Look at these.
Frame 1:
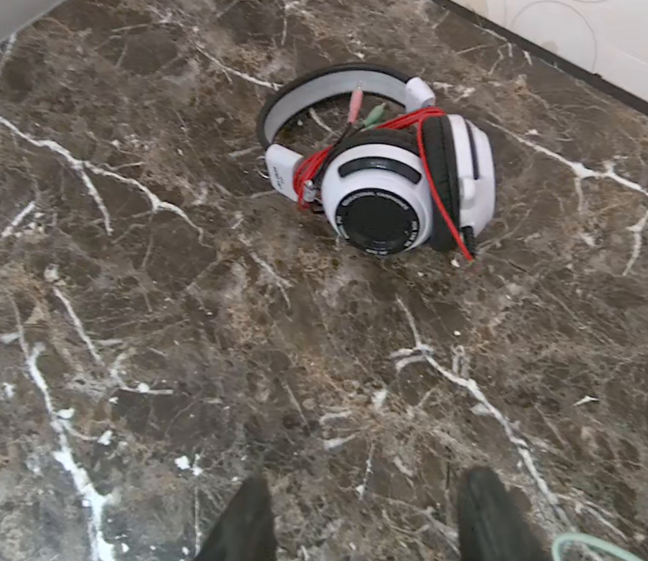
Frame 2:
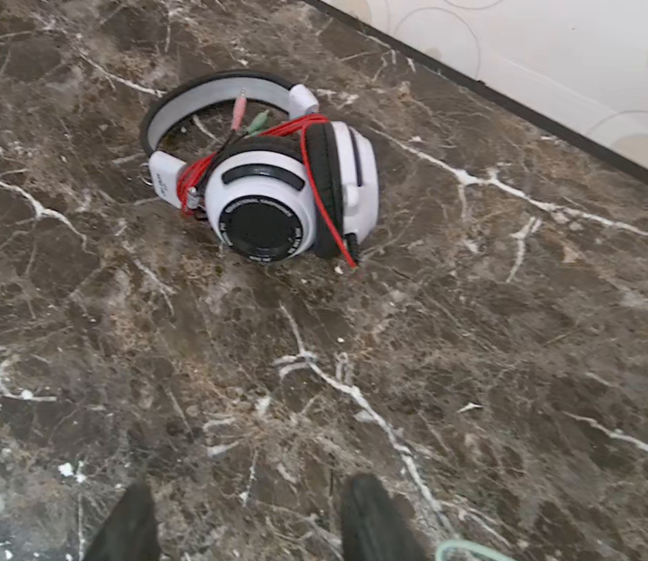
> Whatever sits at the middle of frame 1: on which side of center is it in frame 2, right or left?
left
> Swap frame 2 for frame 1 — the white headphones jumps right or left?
right
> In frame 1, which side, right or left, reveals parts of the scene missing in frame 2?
left
